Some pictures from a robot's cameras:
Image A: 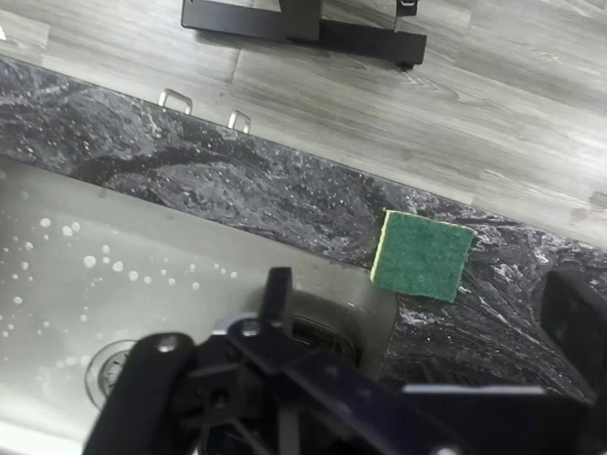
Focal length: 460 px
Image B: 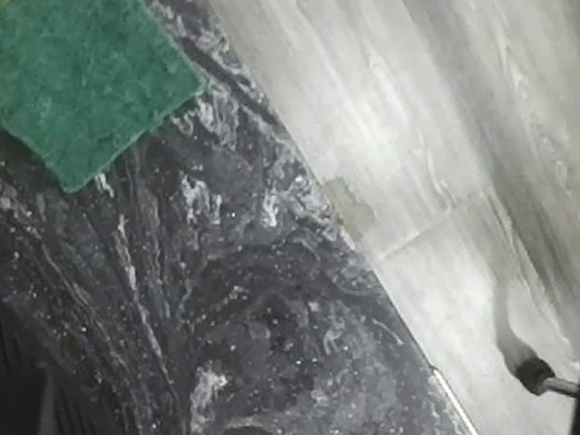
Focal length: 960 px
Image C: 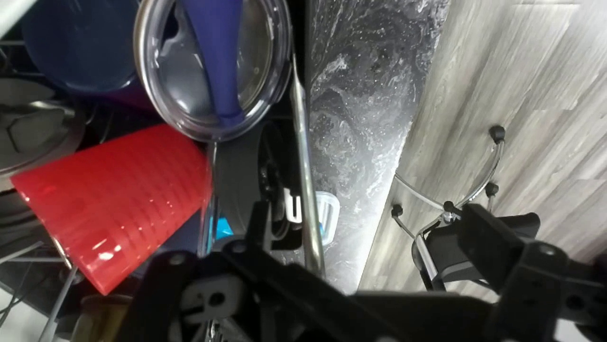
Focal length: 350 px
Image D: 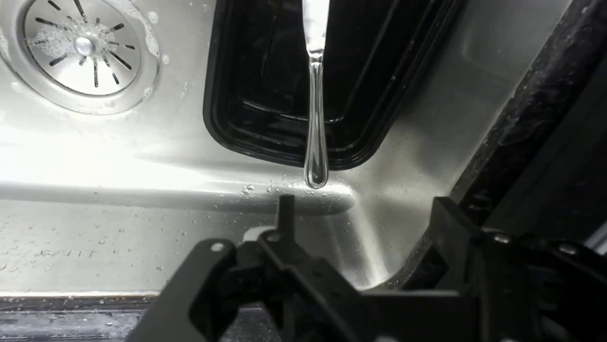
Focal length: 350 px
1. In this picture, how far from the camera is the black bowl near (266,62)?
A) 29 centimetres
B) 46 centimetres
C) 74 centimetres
A) 29 centimetres
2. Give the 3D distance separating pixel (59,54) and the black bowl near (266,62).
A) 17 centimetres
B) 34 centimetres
A) 17 centimetres
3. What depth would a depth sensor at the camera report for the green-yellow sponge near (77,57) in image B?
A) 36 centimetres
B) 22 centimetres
A) 36 centimetres
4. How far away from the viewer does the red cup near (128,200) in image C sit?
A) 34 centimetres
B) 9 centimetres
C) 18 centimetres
C) 18 centimetres
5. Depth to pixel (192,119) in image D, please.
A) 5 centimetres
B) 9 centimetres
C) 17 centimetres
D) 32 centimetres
D) 32 centimetres
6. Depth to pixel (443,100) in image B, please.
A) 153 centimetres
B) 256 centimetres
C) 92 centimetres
A) 153 centimetres
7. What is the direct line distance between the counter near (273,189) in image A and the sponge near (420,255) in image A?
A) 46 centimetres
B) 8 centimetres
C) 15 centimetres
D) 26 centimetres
C) 15 centimetres
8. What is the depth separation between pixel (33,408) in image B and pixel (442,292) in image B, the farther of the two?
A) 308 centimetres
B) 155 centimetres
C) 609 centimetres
B) 155 centimetres
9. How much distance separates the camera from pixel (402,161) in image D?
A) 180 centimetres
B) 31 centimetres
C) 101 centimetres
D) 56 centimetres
B) 31 centimetres
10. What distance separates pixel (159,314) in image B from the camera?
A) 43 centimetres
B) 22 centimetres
A) 43 centimetres
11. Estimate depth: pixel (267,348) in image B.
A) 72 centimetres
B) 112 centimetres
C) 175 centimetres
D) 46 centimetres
D) 46 centimetres
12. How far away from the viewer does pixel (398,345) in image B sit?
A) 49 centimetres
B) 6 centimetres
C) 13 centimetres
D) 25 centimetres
A) 49 centimetres
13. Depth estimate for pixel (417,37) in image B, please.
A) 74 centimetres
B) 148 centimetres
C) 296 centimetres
B) 148 centimetres
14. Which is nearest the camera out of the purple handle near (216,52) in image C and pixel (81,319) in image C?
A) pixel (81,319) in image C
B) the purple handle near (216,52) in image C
B) the purple handle near (216,52) in image C
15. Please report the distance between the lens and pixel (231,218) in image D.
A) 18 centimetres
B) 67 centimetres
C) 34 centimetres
C) 34 centimetres
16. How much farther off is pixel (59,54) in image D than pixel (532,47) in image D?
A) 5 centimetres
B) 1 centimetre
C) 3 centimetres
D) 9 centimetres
D) 9 centimetres
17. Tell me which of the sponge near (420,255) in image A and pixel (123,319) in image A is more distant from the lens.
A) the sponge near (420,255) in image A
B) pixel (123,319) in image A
B) pixel (123,319) in image A
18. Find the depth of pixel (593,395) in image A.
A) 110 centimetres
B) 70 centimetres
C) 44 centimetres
C) 44 centimetres
